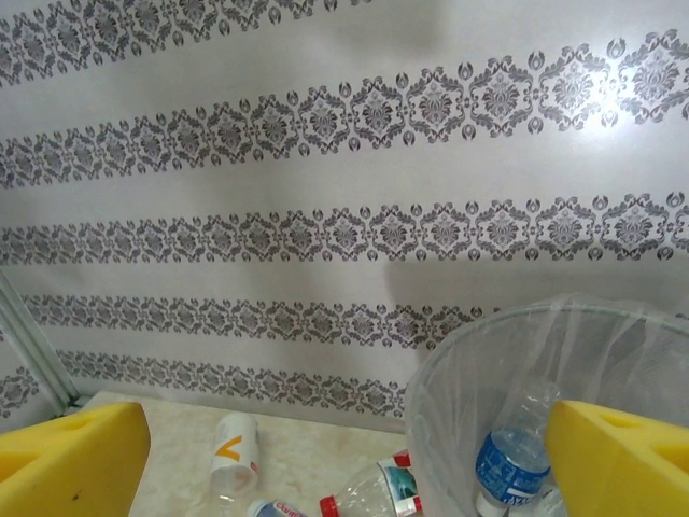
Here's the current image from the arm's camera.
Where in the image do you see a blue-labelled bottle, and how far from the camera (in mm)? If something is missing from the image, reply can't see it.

(x=515, y=458), 417 mm

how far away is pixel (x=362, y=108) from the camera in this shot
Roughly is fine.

433 mm

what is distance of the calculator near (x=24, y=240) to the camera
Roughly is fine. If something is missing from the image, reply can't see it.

can't see it

